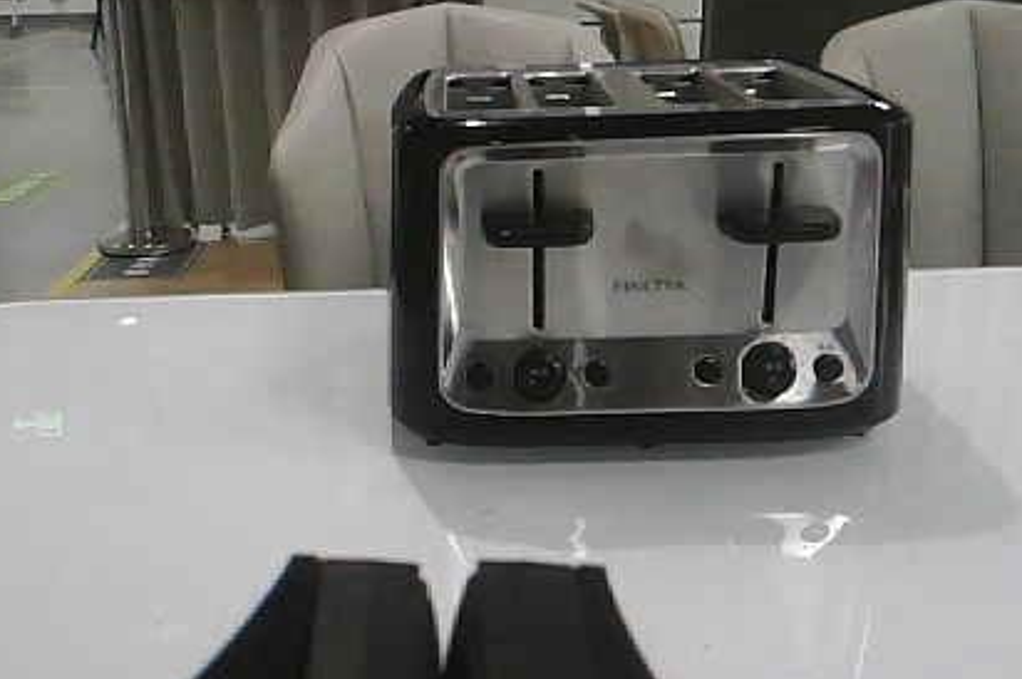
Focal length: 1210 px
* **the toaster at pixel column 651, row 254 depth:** 60.4 cm
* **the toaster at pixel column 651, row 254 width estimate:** 25.2 cm
